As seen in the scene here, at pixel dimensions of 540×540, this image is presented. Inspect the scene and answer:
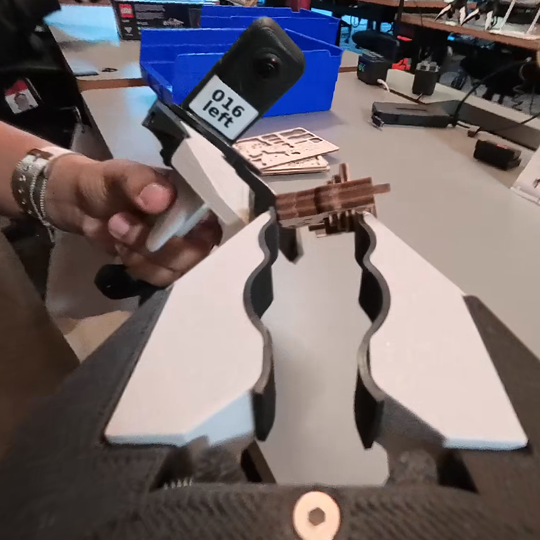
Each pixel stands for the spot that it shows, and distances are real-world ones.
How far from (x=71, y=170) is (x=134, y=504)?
274 millimetres

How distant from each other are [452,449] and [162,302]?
67 millimetres

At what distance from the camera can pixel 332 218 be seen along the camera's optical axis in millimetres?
132

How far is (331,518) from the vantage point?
0.053 meters

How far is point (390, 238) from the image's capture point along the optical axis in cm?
11.1

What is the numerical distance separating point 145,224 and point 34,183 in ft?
0.348

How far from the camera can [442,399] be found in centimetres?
6.7

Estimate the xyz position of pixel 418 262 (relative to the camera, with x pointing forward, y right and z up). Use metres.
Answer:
(0.100, 0.040, 0.002)

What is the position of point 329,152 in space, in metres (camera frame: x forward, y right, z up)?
(0.508, 0.083, 0.159)

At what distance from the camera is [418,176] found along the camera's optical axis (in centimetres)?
49.0

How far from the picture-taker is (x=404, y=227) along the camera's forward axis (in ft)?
1.297

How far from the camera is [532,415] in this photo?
2.47 inches

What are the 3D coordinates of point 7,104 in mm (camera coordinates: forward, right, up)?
(921, -564, 370)

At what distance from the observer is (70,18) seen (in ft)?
4.209

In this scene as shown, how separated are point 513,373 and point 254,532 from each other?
0.173 ft

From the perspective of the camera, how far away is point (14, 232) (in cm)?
87.7
